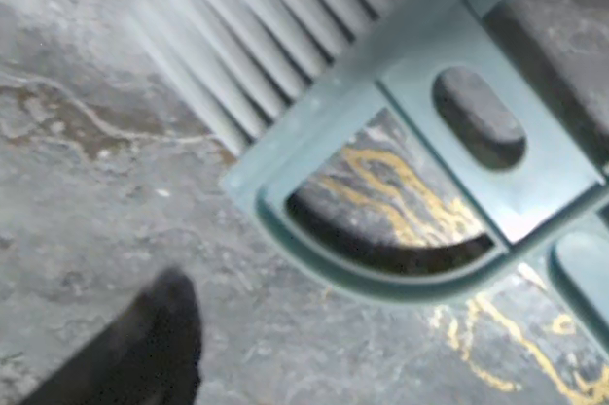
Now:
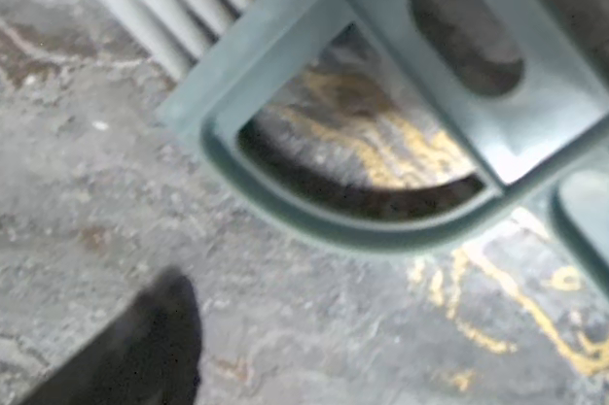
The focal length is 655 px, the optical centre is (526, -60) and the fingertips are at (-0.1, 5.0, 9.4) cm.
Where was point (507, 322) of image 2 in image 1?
[514, 364]
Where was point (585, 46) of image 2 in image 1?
[574, 128]
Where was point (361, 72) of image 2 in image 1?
[390, 148]
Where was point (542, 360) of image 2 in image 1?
[544, 398]
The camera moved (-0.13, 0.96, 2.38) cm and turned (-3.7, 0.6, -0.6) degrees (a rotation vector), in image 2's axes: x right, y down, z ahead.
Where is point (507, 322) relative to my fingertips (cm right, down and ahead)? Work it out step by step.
Match in image 1: (514, 364)
Lens distortion: small, but non-square pixels can throw off triangulation
Depth by eye ~ 11.5 cm
Right of the camera ~ -0.3 cm
Down from the camera ~ 6.3 cm
Offset = (right, down, depth) - fingertips = (-0.3, 6.3, 11.5) - (-0.1, 5.0, 9.4) = (-0.2, 1.3, 2.1) cm
Between the fingers? no
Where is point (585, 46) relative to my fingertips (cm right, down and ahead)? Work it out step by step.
Match in image 1: (574, 128)
Lens distortion: small, but non-square pixels can throw off triangulation
Depth by eye ~ 9.8 cm
Right of the camera = (x - centre x) * depth / focal length = (585 - 526) * 9.8 / 655 = 0.9 cm
Down from the camera = (y - centre y) * depth / focal length = (46 - (-60)) * 9.8 / 655 = 1.6 cm
Offset = (right, down, depth) - fingertips = (0.9, 1.6, 9.8) - (-0.1, 5.0, 9.4) = (1.0, -3.4, 0.4) cm
Between the fingers? no
